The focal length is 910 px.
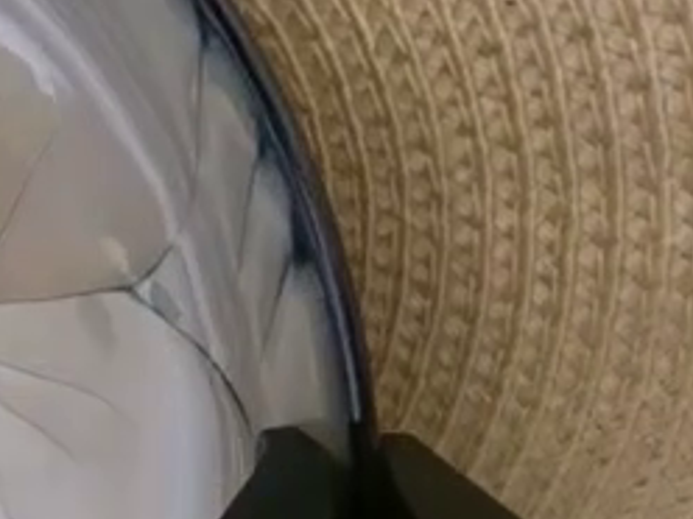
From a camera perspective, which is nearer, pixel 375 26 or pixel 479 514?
pixel 479 514

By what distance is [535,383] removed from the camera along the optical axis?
119 mm

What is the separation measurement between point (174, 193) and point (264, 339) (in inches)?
0.91

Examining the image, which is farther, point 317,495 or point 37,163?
point 37,163

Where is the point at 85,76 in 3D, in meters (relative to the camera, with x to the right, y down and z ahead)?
(-0.036, -0.025, 0.123)

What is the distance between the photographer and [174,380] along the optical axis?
0.125 m

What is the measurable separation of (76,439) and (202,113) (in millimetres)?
53

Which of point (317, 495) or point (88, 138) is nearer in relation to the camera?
point (317, 495)

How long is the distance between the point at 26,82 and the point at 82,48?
11 millimetres

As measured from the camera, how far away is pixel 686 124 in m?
0.111

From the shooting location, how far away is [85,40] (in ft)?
0.400

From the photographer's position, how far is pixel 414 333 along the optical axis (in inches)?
4.84

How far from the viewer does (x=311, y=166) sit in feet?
0.388

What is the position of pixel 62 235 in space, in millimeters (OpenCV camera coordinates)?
(-41, -3, 129)

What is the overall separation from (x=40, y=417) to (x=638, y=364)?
0.283 feet

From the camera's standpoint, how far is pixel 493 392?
0.121m

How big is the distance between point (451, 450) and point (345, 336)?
0.076 ft

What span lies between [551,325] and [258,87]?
4.8 centimetres

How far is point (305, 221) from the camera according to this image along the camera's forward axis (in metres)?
0.115

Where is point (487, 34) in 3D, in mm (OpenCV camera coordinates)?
(17, -28, 116)

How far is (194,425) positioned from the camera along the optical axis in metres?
0.124
